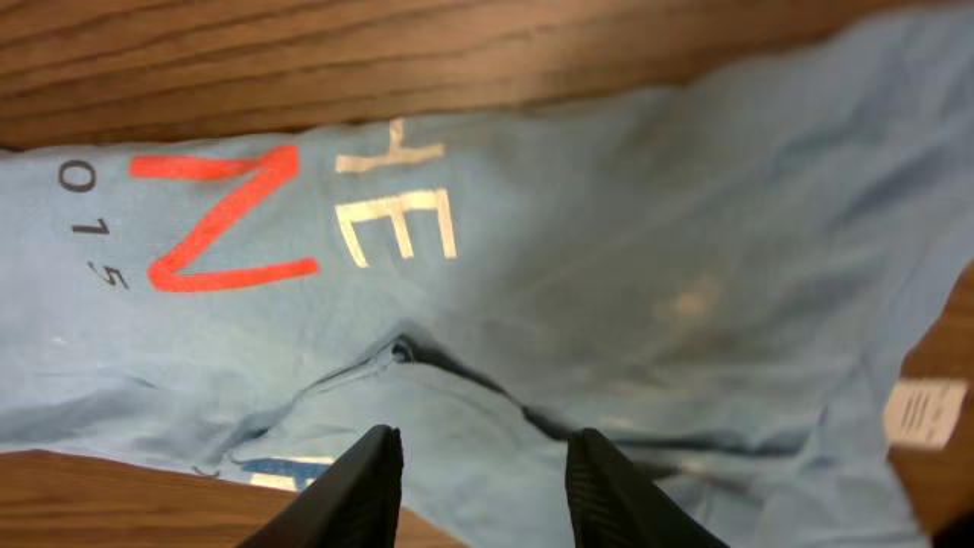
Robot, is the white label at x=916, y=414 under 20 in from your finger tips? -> Yes
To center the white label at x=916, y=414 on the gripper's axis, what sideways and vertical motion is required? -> Right by 5.8 in; down by 1.7 in
